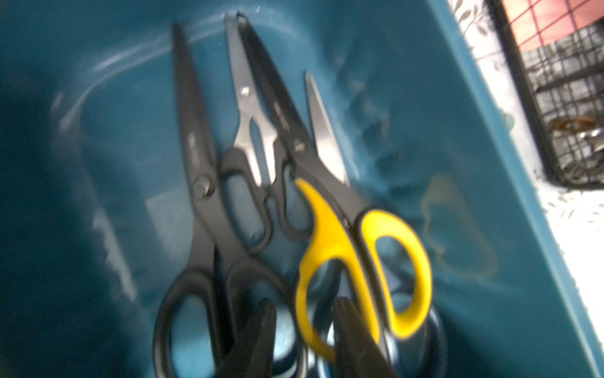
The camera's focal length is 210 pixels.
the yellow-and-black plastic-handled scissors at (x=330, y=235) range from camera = 0.09 metres.
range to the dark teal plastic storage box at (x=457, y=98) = 0.06 metres.
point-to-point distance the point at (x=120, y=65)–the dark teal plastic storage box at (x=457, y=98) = 0.15 metres.
